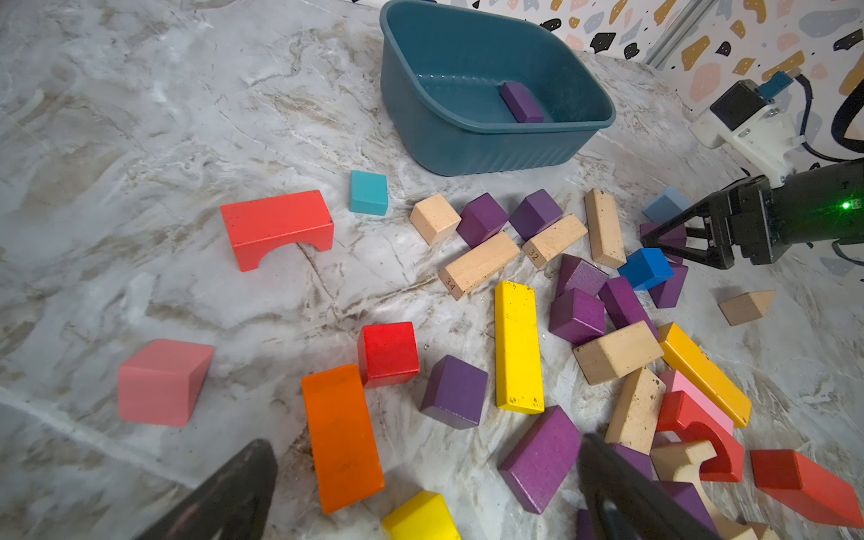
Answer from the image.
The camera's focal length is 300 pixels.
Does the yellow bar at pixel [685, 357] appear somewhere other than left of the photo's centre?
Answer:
yes
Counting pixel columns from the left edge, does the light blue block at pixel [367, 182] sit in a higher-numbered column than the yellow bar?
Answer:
no
